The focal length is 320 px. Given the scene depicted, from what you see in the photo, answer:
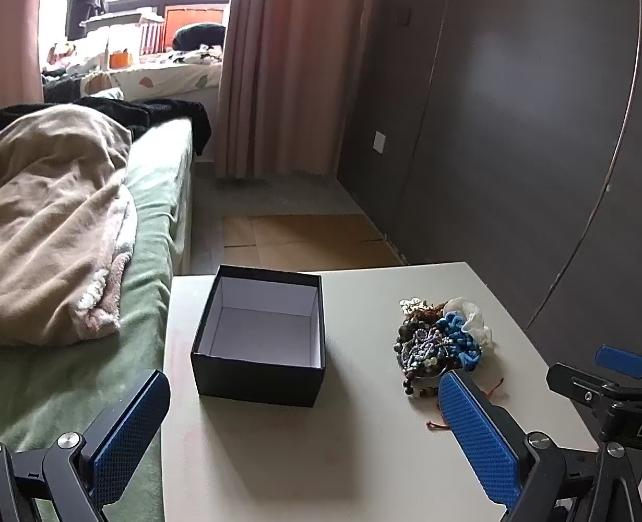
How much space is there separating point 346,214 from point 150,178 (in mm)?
1059

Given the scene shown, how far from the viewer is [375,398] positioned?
0.279 meters

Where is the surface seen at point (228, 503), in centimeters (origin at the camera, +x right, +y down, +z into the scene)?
(-6.5, 17.5, 17.7)

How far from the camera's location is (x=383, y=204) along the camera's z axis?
140.2 centimetres

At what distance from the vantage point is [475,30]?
73.1 centimetres

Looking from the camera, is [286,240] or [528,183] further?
[286,240]

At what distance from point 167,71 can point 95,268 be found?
57.55 inches

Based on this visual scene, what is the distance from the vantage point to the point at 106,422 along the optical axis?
0.065 m

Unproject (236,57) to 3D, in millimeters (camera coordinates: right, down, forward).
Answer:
(-374, -953, 1239)

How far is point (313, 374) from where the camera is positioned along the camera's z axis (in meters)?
0.230

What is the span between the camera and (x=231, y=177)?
1.617 metres

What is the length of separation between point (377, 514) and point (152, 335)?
280mm

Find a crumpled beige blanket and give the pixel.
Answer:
[3, 233]

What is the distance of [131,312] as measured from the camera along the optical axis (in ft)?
1.032

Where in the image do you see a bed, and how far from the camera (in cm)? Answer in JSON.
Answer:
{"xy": [39, 389], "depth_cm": 20.0}

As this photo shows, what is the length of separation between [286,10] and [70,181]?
1345mm

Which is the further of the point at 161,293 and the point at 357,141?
the point at 357,141

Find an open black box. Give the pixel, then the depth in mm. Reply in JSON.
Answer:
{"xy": [261, 335], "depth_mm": 317}

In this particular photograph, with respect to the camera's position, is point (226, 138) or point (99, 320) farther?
point (226, 138)

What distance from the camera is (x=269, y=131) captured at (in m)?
1.541

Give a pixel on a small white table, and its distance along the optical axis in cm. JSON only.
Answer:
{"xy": [300, 479], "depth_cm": 20.4}
